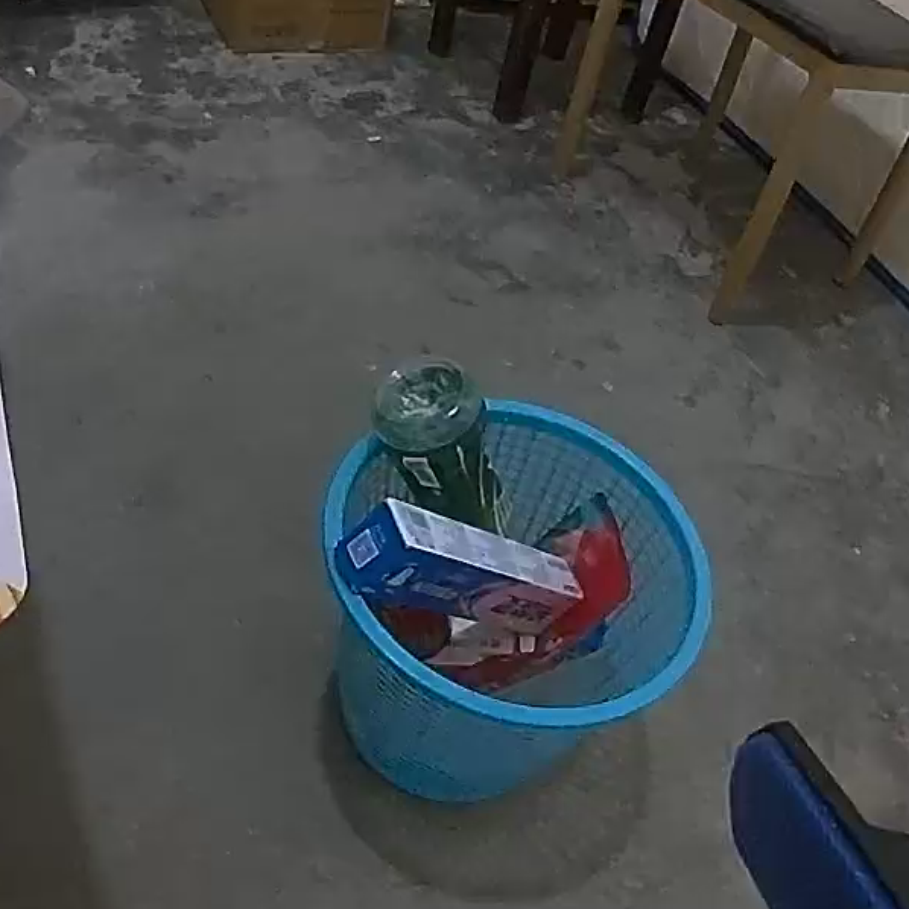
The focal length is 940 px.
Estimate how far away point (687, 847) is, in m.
0.673
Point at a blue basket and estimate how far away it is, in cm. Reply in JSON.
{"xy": [446, 741], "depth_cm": 57.0}
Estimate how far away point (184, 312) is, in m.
1.004
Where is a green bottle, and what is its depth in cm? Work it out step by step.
Pixel: (429, 411)
Opposite edges: (395, 460), (484, 441)
Span in pixels = sqrt((484 - 395)^2 + (460 - 441)^2) = 91 px
Real span ≈ 5.6 cm
Depth = focal length * real span / span in pixels = 940 * 5.6 / 91 = 57.8 cm
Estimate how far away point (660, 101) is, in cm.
157.3
